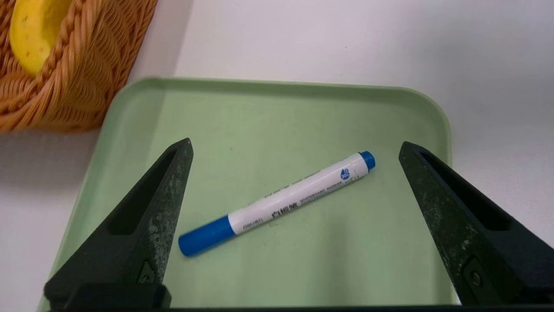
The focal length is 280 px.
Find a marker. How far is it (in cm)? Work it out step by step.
Position in the image: (277, 204)
Edge pixels: (180, 249), (374, 158)
Apparent size = √((374 − 180)² + (249 − 158)²) = 214 px
Real size ≈ 14.4 cm
Depth = focal length × real size ÷ apparent size = 280 × 14.4 ÷ 214 = 18.8 cm
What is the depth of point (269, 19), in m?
0.258
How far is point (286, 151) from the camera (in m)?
0.213
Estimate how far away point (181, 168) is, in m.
0.109
